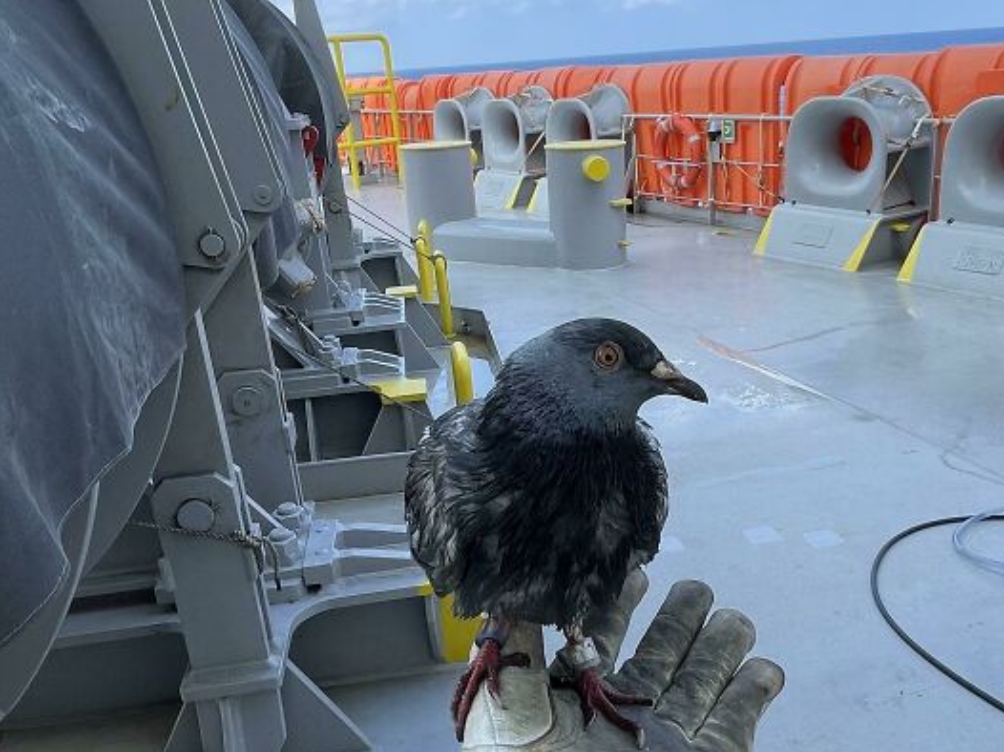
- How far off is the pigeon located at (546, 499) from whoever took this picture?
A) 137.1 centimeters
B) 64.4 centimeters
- B)
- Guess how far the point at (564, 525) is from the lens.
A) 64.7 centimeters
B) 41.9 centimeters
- A)
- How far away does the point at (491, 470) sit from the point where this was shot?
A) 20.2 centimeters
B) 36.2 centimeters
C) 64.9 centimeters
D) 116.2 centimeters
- C)
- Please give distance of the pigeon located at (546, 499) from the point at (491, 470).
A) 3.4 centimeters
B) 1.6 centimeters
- A)
